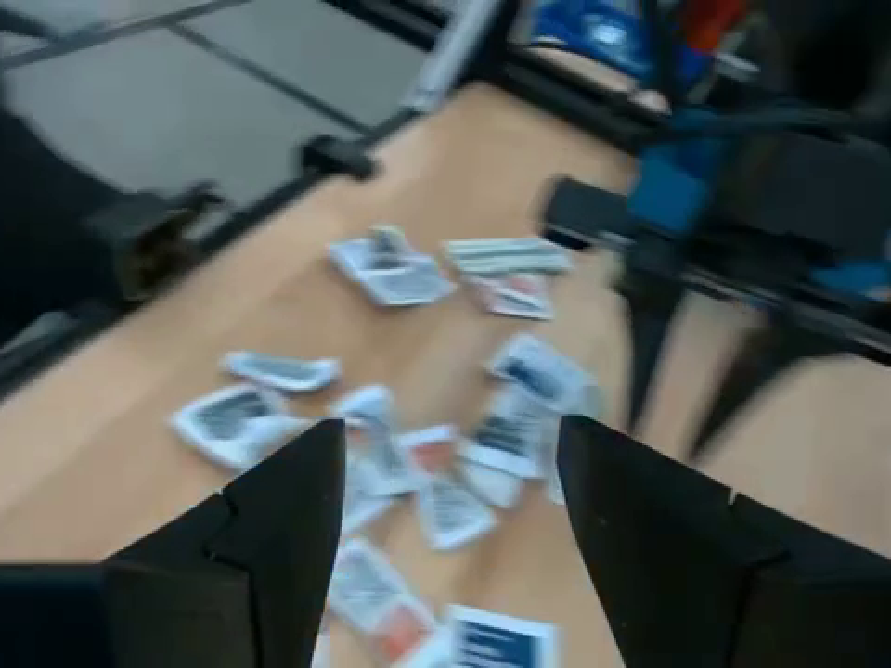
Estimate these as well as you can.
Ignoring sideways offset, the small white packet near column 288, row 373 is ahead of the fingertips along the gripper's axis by 7.7 inches.
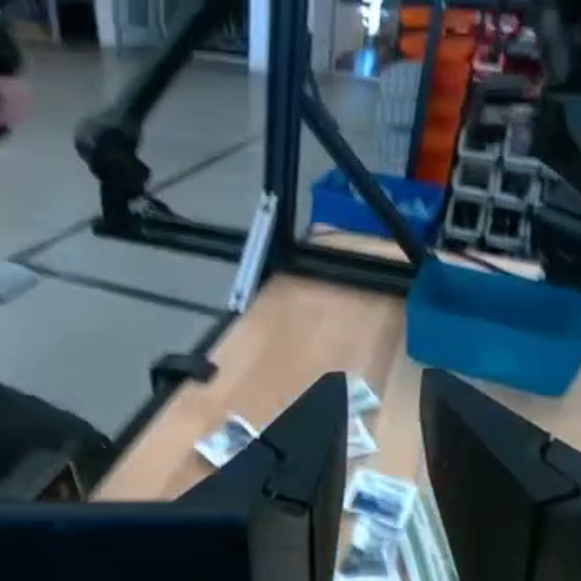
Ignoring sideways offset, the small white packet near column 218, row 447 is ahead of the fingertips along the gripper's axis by 10.4 inches.
